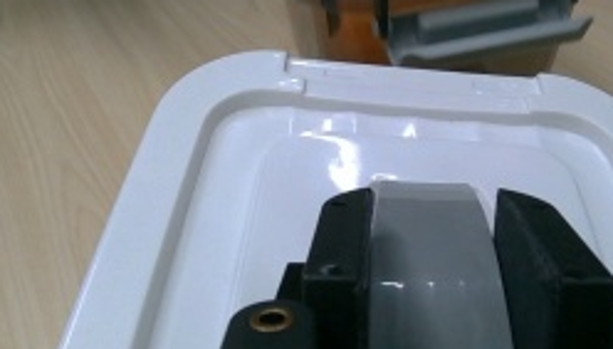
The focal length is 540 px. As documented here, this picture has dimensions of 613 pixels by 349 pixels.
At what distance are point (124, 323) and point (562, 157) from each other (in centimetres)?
13.8

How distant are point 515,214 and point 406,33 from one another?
0.158m

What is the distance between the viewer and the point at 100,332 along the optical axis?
0.342 ft

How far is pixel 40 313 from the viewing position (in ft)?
0.935

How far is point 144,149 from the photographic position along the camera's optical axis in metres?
0.162

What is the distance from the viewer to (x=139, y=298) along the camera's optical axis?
0.112 metres

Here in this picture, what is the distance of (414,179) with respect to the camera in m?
0.156

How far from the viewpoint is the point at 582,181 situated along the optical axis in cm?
16.0

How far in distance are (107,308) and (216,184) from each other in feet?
0.175

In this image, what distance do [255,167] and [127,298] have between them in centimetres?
6.0

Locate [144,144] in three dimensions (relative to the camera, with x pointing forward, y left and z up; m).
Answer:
(0.164, 0.046, 0.008)

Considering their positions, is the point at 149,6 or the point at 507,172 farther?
the point at 149,6

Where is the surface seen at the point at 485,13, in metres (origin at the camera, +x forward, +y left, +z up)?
(0.230, -0.079, 0.071)

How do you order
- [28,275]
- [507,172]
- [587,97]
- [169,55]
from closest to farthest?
[507,172] → [587,97] → [28,275] → [169,55]

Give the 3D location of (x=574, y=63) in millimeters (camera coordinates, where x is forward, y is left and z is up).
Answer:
(380, -200, 84)

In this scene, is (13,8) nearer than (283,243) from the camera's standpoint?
No

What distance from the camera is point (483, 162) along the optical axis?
0.532 feet

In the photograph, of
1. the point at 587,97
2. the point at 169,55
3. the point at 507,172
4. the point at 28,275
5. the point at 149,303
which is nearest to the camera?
the point at 149,303

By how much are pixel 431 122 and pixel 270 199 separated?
62 millimetres

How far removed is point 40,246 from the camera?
316mm

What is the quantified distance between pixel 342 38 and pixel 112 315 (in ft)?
0.575

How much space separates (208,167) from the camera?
16.3 centimetres

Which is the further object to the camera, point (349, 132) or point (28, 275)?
point (28, 275)
